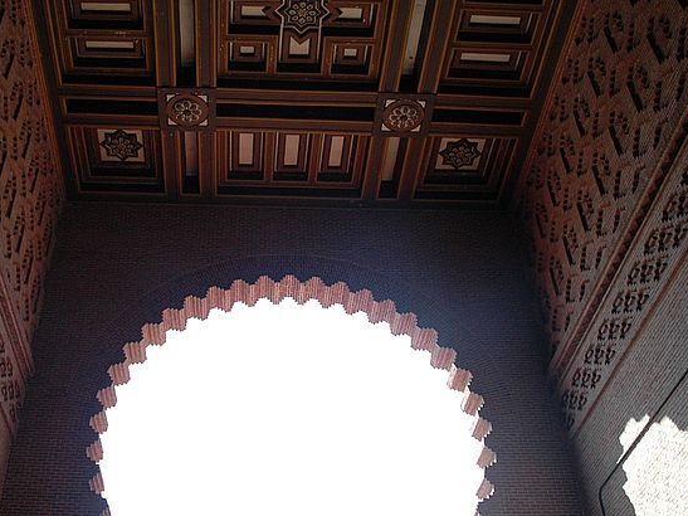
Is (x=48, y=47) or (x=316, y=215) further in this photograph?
(x=316, y=215)

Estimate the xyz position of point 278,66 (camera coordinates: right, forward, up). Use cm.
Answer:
(-60, 799, 174)

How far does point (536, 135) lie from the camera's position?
8553 mm

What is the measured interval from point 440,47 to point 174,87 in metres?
2.38

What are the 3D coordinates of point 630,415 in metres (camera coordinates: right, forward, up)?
(2.07, 6.52, -1.15)

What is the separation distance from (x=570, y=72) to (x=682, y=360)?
3.08 metres

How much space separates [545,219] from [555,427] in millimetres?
1940

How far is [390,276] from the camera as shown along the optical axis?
28.0 ft

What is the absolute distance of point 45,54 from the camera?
7513 mm

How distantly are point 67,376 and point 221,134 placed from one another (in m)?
2.68

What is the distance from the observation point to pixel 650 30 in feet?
21.2

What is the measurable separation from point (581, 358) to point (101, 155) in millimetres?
4832

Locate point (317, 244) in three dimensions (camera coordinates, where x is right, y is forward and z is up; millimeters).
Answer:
(-266, 8699, 130)

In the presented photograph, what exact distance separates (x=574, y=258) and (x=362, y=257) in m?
2.02

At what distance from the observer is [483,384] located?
792cm

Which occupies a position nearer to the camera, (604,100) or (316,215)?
(604,100)

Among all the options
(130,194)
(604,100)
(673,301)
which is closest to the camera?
(673,301)

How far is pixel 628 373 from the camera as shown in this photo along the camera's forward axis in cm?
659

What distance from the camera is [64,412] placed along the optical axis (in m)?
7.27

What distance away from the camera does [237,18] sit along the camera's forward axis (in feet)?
24.7

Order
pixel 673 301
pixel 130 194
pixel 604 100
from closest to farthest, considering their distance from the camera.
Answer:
pixel 673 301 < pixel 604 100 < pixel 130 194

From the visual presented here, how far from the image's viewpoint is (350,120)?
831 centimetres
